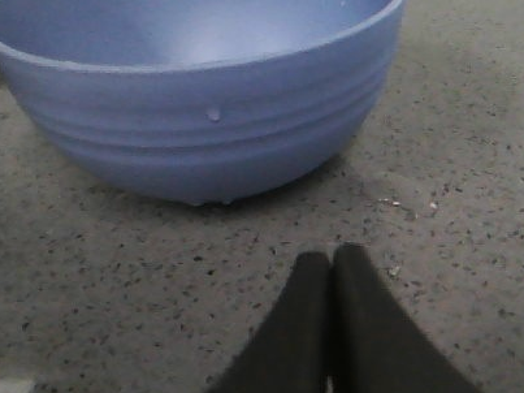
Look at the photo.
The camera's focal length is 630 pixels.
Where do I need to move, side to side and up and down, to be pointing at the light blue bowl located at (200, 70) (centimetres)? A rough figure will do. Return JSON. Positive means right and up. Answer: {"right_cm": -4, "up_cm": 2}
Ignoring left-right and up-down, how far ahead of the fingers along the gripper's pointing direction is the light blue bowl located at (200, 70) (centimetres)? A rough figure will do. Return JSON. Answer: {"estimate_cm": 7}
